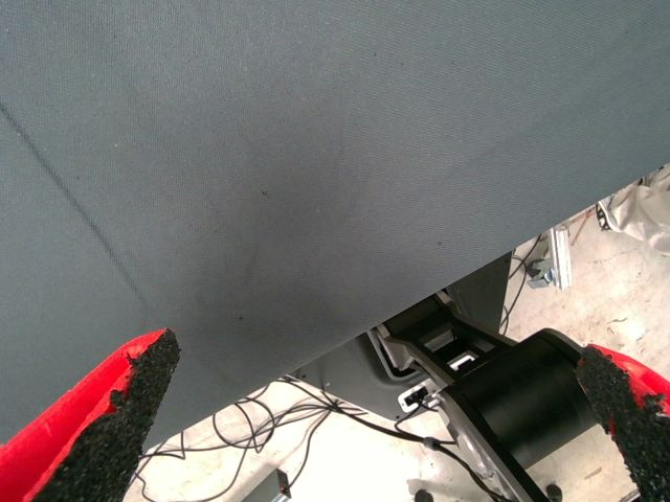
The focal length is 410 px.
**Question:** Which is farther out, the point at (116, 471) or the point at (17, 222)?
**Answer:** That's the point at (17, 222).

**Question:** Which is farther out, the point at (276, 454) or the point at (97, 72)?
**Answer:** That's the point at (276, 454).

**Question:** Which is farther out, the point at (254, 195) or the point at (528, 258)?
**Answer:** That's the point at (528, 258).

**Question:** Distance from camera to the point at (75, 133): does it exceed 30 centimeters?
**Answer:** No.

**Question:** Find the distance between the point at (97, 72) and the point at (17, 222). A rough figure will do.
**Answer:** Somewhere around 7 centimeters.

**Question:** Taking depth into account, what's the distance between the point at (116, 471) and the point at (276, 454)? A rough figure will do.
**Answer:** My estimate is 138 centimeters.

